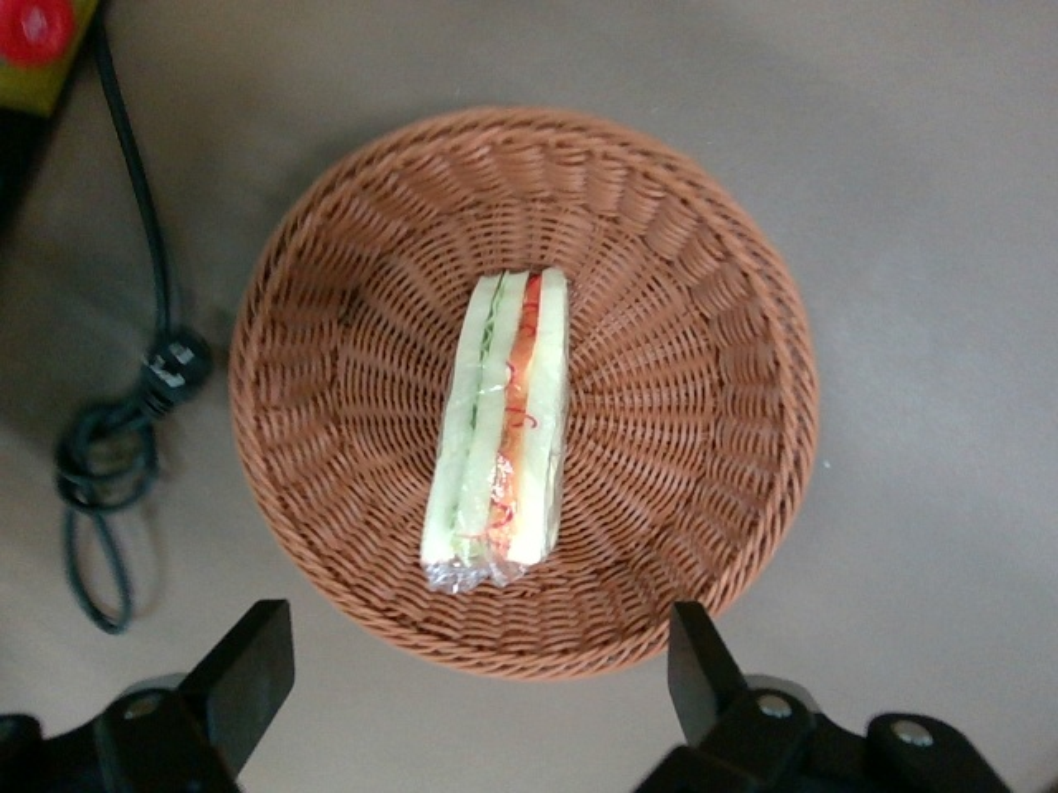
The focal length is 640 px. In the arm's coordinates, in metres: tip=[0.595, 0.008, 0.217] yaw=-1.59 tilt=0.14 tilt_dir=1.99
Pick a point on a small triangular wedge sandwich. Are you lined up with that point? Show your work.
Small triangular wedge sandwich: pixel (498, 433)
Going straight down, the gripper lands at: (533, 476)
Offset right in the picture ~ -0.016 m
Offset up in the picture ~ 0.015 m
Picture right, in the arm's axes = (cos(yaw), sin(yaw)) = (cos(-1.59), sin(-1.59)) = (-0.019, -1.000)
Picture up, in the arm's axes = (-sin(yaw), cos(yaw)) = (1.000, -0.019)
Move = offset right * picture right + offset up * picture up = -0.016 * (-0.019, -1.000) + 0.015 * (1.000, -0.019) = (0.015, 0.016) m
Target = tip + move = (0.595, 0.008) + (0.015, 0.016) = (0.610, 0.024) m
Distance to move = sqrt(0.015**2 + 0.016**2) = 0.022 m
Lined up (within 0.02 m)? 0.022 >= 0.02, so no
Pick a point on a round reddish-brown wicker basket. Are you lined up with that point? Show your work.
Round reddish-brown wicker basket: pixel (331, 298)
Going straight down, the gripper lands at: (533, 476)
Offset right in the picture ~ -0.118 m
Offset up in the picture ~ 0.068 m
Picture right, in the arm's axes = (cos(yaw), sin(yaw)) = (cos(-1.59), sin(-1.59)) = (-0.019, -1.000)
Picture up, in the arm's axes = (-sin(yaw), cos(yaw)) = (1.000, -0.019)
Move = offset right * picture right + offset up * picture up = -0.118 * (-0.019, -1.000) + 0.068 * (1.000, -0.019) = (0.070, 0.117) m
Target = tip + move = (0.595, 0.008) + (0.070, 0.117) = (0.665, 0.125) m
Distance to move = sqrt(0.070**2 + 0.117**2) = 0.136 m
Lined up (within 0.02 m)? 0.136 >= 0.02, so no
